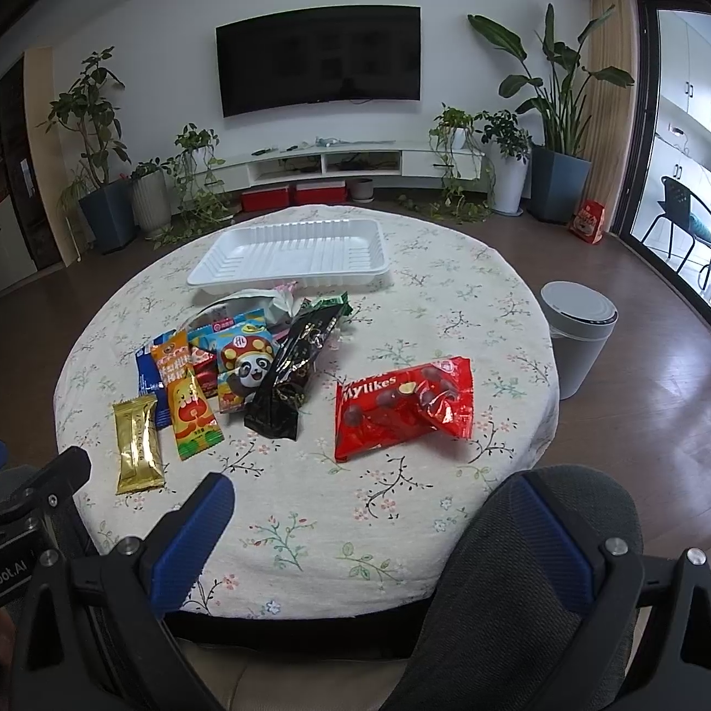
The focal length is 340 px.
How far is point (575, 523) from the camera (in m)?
0.071
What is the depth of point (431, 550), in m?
0.202
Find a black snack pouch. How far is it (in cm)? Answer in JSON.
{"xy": [274, 411], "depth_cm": 26.5}
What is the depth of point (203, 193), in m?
2.170
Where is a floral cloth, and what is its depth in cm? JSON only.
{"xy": [322, 536], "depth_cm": 20.4}
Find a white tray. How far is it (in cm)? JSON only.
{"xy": [322, 252], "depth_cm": 49.7}
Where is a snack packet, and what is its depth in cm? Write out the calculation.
Pixel: (398, 406)
Edges: (395, 371), (407, 439)
Span in the image = sqrt((407 - 395)**2 + (439 - 371)**2) = 69 px
True span ~ 5.4 cm
Depth = focal length * true span / span in the image = 340 * 5.4 / 69 = 26.6 cm
